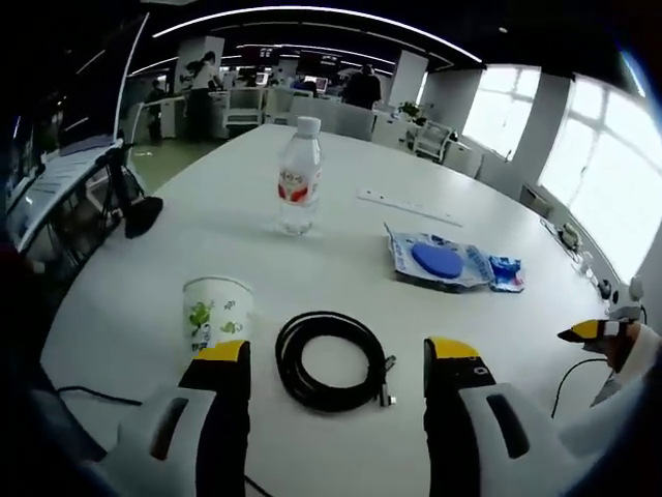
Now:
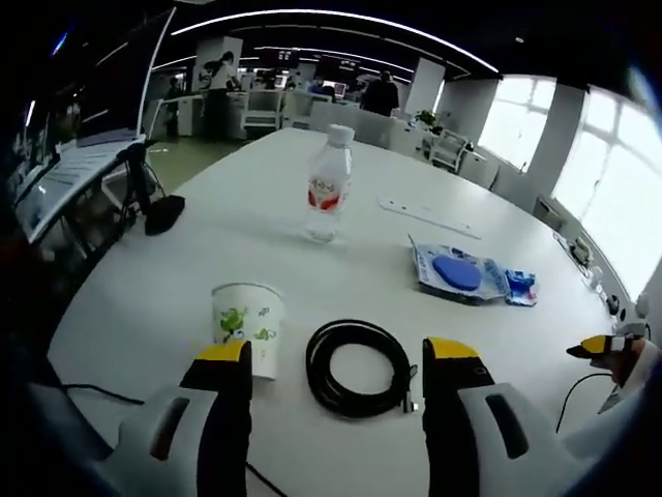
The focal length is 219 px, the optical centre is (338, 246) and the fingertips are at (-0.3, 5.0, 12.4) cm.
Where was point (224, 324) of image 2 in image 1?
[193, 319]
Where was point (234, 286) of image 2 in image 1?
[202, 280]
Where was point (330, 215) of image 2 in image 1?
[301, 207]
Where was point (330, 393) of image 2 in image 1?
[302, 387]
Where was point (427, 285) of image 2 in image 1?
[404, 273]
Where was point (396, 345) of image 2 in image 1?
[371, 336]
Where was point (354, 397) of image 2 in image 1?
[327, 390]
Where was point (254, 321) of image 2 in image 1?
[221, 314]
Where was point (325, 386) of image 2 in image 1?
[297, 380]
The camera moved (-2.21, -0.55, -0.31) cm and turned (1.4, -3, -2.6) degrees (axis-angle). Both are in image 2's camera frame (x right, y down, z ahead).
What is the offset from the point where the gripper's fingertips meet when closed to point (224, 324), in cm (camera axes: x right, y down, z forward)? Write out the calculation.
Same point in image 1: (193, 319)
Lens distortion: too large to triangulate
Depth by eye ≈ 15.2 cm
Right of the camera ≈ -9.1 cm
Down from the camera ≈ 6.3 cm
Offset = (right, down, depth) - fingertips = (-9.1, 6.3, 15.2) - (-0.3, 5.0, 12.4) = (-8.8, 1.3, 2.8) cm
Is that point where the fingertips would close? no
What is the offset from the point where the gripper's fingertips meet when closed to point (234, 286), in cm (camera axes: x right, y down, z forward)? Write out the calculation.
Same point in image 1: (202, 280)
Lens distortion: too large to triangulate
Depth by eye ≈ 17.4 cm
Right of the camera ≈ -9.1 cm
Down from the camera ≈ 3.5 cm
Offset = (right, down, depth) - fingertips = (-9.1, 3.5, 17.4) - (-0.3, 5.0, 12.4) = (-8.8, -1.5, 5.0) cm
Is that point where the fingertips would close? no
